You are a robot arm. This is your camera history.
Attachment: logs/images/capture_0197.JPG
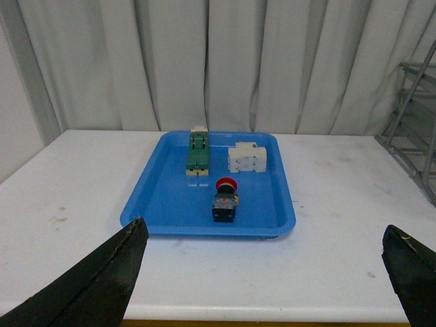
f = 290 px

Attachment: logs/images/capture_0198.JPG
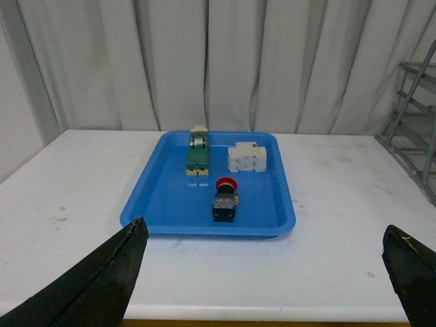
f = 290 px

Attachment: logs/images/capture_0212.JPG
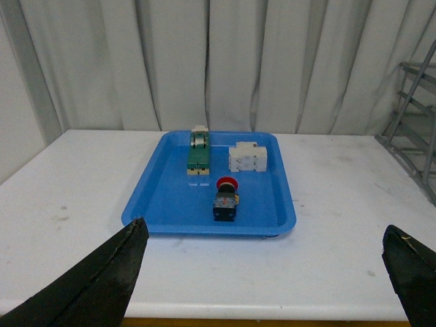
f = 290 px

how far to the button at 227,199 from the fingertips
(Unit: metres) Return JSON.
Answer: {"answer_m": 0.372}
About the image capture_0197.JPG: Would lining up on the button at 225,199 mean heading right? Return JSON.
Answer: {"answer": false}
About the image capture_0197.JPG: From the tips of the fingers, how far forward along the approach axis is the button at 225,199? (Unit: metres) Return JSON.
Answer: {"answer_m": 0.297}
